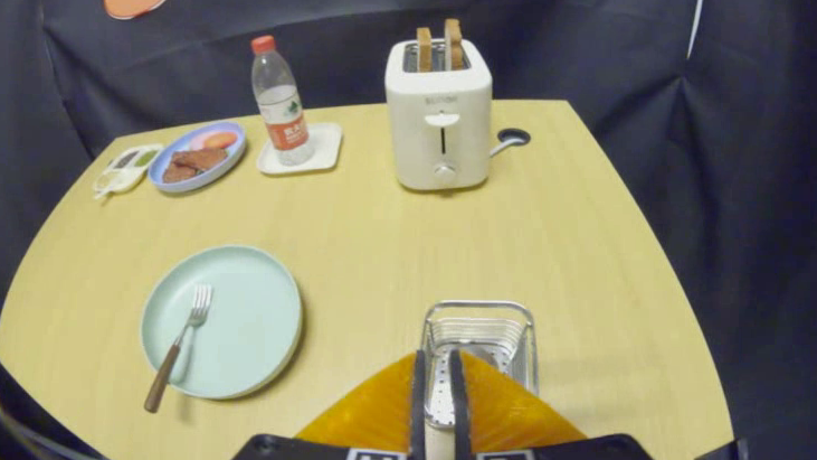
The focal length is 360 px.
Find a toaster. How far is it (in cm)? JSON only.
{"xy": [437, 73], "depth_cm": 39.8}
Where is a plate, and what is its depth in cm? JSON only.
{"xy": [193, 138], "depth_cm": 58.1}
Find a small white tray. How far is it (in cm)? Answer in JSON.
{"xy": [328, 132], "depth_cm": 60.3}
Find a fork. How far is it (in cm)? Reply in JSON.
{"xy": [203, 289], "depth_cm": 33.8}
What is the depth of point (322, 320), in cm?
32.5
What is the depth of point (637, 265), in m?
0.369
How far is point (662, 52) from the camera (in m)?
0.706
